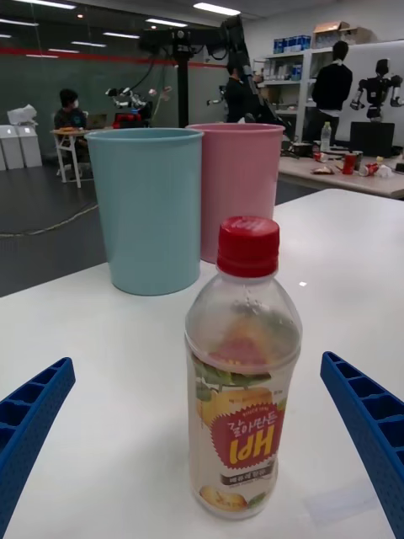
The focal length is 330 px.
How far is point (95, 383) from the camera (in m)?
0.34
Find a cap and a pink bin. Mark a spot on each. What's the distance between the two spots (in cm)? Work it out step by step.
Cap: pixel (250, 248), depth ≈ 15.5 cm
Pink bin: pixel (236, 169), depth ≈ 50.2 cm
Difference in the image plane ≈ 14.7 cm
Depth difference = 50.2 - 15.5 = 34.7 cm
Distance = √(difference in the image plane² + depth difference²) = √(14.7² + 34.7²) = 37.7 cm
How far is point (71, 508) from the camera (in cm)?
23.7
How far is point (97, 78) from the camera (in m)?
6.53
